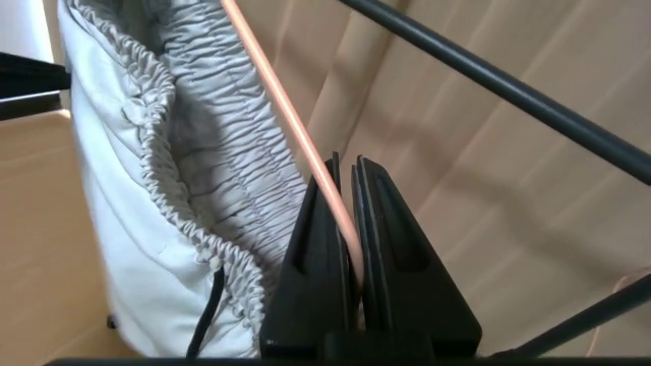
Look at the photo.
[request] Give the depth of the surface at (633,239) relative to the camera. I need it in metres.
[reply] Roughly 0.505 m from the viewpoint.
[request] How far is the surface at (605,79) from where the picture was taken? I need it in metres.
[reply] The surface at (605,79) sits about 0.420 m away.
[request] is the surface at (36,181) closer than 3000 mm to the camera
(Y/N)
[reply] Y.
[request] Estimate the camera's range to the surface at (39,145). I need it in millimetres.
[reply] 1339 mm from the camera.
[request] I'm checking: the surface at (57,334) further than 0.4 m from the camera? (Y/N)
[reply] Y.
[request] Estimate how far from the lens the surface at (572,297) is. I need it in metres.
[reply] I'd say 0.602 m.
